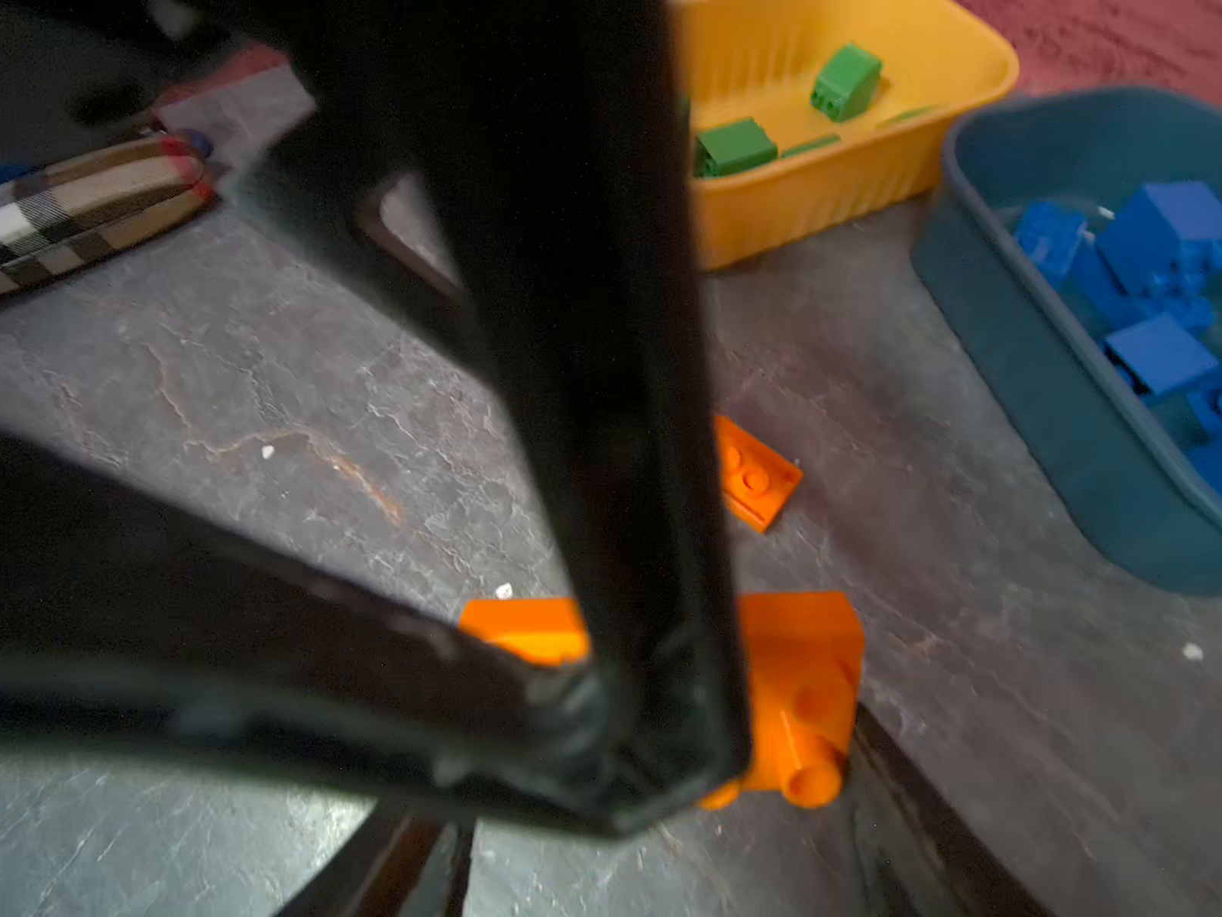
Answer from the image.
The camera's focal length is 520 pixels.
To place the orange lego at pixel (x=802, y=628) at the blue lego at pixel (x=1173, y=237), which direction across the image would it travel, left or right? Right.
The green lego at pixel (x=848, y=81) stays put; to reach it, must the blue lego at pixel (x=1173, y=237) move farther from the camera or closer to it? Farther.
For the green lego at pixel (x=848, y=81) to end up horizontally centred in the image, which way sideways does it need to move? Left.
